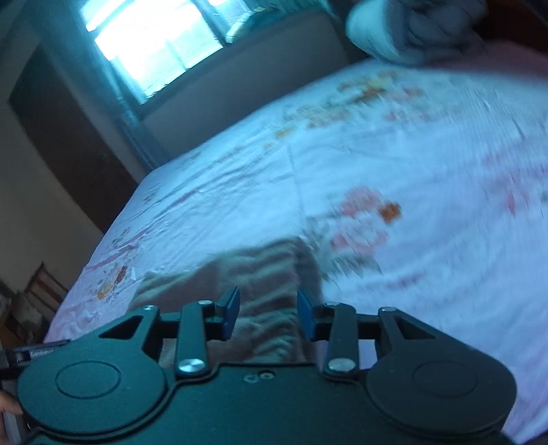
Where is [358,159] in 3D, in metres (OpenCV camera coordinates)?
(0.146, -0.121, 0.386)

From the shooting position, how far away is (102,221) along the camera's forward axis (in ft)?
7.33

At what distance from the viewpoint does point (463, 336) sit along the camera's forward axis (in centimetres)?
13.7

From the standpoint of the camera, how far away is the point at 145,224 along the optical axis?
0.77m

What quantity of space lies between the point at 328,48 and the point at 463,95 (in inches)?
52.90

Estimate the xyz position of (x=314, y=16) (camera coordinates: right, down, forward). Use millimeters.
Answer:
(298, -1420, 1197)

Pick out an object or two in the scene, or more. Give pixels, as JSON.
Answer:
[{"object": "blurred waistband", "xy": [271, 325]}]

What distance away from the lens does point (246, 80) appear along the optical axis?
148.8 cm

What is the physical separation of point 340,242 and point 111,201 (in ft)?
7.93

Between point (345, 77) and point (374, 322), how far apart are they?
3.661 feet

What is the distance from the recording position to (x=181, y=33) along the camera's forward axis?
1.38m

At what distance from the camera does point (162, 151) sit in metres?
1.78

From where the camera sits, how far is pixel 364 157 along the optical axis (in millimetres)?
382

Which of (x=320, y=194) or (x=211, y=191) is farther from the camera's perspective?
(x=211, y=191)

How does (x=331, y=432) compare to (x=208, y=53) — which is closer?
(x=331, y=432)

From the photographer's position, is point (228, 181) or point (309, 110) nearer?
point (228, 181)

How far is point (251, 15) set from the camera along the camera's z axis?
4.648ft

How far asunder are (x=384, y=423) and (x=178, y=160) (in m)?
1.53
